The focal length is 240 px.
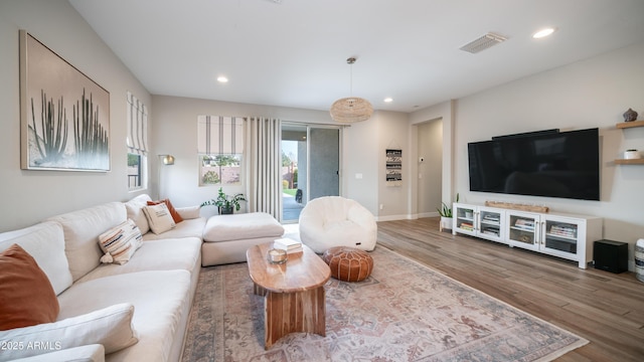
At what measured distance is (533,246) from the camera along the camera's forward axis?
11.4 feet

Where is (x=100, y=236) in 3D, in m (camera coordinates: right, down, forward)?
(-1.75, 0.44, 1.90)

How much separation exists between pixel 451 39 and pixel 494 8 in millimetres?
530

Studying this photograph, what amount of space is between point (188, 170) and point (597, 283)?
6.20 metres

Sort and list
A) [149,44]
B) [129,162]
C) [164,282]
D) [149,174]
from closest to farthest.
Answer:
1. [164,282]
2. [149,44]
3. [129,162]
4. [149,174]

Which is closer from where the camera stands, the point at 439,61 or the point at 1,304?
the point at 1,304

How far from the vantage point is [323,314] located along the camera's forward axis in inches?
69.4

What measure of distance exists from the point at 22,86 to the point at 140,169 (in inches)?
118

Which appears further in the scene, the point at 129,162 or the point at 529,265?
the point at 129,162

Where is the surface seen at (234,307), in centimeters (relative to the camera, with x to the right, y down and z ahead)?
(-78, 113, 214)

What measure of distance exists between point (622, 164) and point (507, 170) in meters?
1.23

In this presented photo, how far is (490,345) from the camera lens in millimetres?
1659

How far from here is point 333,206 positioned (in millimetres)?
3973

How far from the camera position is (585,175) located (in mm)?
3219

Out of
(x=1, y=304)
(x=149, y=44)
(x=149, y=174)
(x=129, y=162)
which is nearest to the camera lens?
(x=1, y=304)

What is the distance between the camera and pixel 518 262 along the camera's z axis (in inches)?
126

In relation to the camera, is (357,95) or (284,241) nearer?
(284,241)

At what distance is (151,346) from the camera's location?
1020 millimetres

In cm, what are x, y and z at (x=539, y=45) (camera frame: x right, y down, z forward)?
(265, -165, 292)

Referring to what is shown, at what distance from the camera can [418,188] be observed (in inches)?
245

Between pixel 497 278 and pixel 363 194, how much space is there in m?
3.43

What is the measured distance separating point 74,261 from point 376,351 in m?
2.15

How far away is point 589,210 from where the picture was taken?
3268mm
